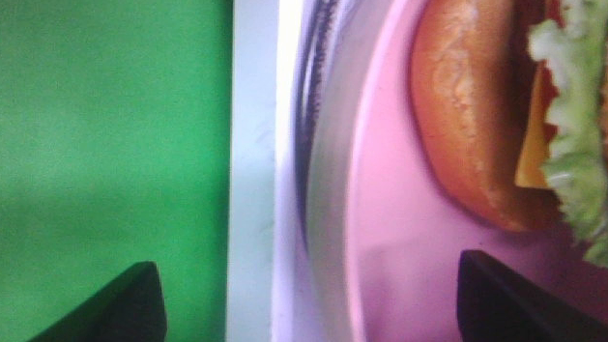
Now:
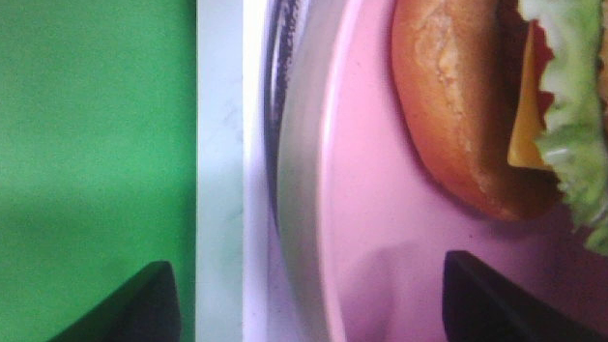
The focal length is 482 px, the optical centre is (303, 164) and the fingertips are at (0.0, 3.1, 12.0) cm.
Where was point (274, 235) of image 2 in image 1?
[301, 246]
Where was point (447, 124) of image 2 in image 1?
[460, 145]
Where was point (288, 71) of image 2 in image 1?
[319, 97]
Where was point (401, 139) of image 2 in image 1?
[419, 157]
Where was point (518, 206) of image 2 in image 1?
[526, 219]
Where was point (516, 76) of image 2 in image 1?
[525, 107]
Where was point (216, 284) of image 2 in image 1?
[246, 286]
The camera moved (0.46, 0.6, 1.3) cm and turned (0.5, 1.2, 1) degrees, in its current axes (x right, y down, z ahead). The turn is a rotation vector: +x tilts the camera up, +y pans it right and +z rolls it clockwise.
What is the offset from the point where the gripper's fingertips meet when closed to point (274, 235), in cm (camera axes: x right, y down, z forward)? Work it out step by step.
Same point in image 1: (301, 246)
Lens distortion: small, but the parallax is too slight for a reliable depth
Depth ≈ 13.0 cm
Right of the camera = (x − centre x) × depth / focal length = (274 − 303) × 13.0 / 482 = -0.8 cm
Down from the camera = (y − centre y) × depth / focal length = (235 − 164) × 13.0 / 482 = 1.9 cm
From the fingertips = (right, down, depth) − fingertips = (-0.8, 1.9, 13.0) − (0.0, 3.1, 12.0) = (-0.8, -1.2, 1.0) cm
If I closed now, would that point be between the fingertips? maybe
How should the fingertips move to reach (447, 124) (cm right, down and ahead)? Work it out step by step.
Same point in image 1: (460, 145)
Lens distortion: small
Corrected for the turn = (460, 145) rotated by (-0.5, -1.2, -1) degrees = (449, 147)
Parallax in y = 147 − 124 = 23 px
Pixels from centre = 147 − 164 = -17 px
Depth = (focal length × move down − pixels from centre × move ahead) / parallax = (482 × 0.6 − (-17) × 1.3) / 23 = (289.2 − (-22.1)) / 23 = 311.3 / 23 = 13.5 cm
Right of the camera = (x − centre x) × depth / focal length = (447 − 303) × 13.5 / 482 = 4.0 cm
Down from the camera = (y − centre y) × depth / focal length = (124 − 164) × 13.5 / 482 = -1.1 cm
From the fingertips = (right, down, depth) − fingertips = (4.0, -1.1, 13.5) − (0.0, 3.1, 12.0) = (4.0, -4.2, 1.5) cm
If I closed now, would that point be between the fingertips? no
